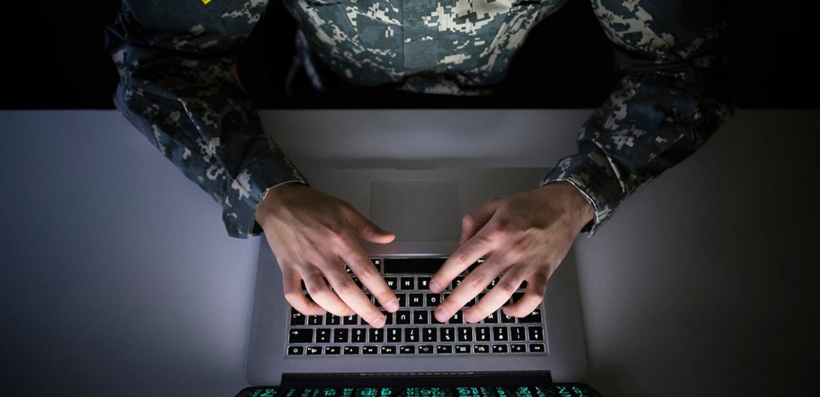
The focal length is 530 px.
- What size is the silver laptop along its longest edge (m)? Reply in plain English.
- 0.347 m or so.
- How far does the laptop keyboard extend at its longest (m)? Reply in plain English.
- Somewhere around 0.275 m.
